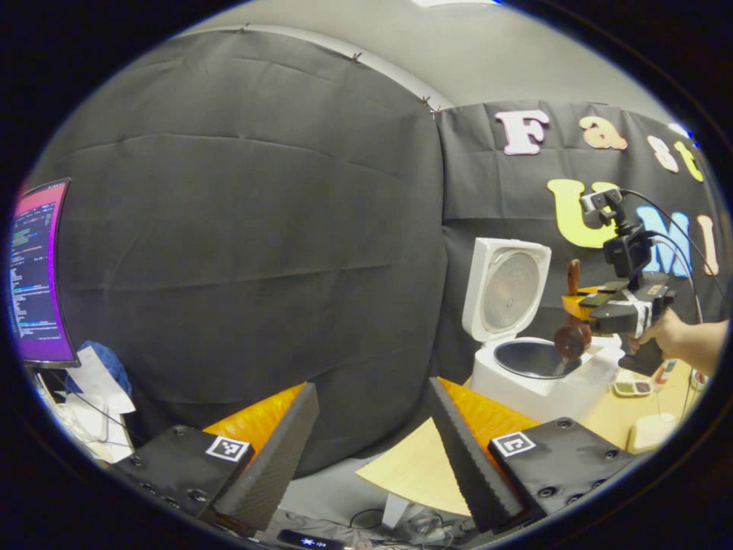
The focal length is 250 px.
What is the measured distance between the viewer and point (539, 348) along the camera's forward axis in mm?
444

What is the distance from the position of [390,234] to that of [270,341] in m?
0.575

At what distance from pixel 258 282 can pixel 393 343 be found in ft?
1.903

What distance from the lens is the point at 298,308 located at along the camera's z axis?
65.1 centimetres

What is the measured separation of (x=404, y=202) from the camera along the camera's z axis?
0.909 metres

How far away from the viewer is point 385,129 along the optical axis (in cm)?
82.6

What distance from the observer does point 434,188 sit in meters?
1.035

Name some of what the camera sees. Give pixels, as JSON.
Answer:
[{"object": "rice cooker", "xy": [526, 367]}]

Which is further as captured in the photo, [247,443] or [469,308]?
[469,308]

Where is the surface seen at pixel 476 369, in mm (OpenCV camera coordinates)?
(233, 226, 443)

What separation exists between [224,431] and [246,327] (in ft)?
1.772

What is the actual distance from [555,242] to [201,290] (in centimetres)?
114.4

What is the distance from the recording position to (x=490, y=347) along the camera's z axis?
47.2cm

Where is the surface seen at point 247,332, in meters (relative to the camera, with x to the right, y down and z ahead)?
(-0.305, 0.167, 0.554)

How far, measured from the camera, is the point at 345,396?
76.9 centimetres

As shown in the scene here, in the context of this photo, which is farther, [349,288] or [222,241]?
[349,288]

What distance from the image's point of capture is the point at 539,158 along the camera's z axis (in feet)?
2.345

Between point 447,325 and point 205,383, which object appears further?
point 447,325
